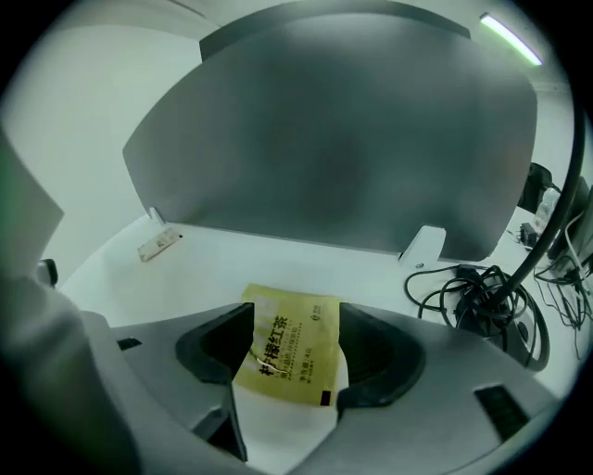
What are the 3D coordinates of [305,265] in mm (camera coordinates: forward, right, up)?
(171, 13, -39)

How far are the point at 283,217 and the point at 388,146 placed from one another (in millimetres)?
138

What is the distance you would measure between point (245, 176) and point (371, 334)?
0.185 meters

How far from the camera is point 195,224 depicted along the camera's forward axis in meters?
0.266

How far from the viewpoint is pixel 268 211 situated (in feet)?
0.592

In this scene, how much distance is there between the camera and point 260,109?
0.104m

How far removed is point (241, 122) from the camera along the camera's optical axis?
0.382 ft

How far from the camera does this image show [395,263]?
0.154 meters

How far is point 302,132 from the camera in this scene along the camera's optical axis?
0.109 meters

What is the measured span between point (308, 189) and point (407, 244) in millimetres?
137

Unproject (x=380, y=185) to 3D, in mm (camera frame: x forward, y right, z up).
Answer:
(116, 81, 47)

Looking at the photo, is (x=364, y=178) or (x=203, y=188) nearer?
(x=364, y=178)

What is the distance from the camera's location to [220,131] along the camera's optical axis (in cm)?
12.7

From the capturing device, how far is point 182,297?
0.454ft

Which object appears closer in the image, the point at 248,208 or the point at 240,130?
the point at 240,130

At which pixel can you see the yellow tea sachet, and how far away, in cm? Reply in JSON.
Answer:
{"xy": [289, 356], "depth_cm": 8.8}

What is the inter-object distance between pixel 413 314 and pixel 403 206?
10.9cm
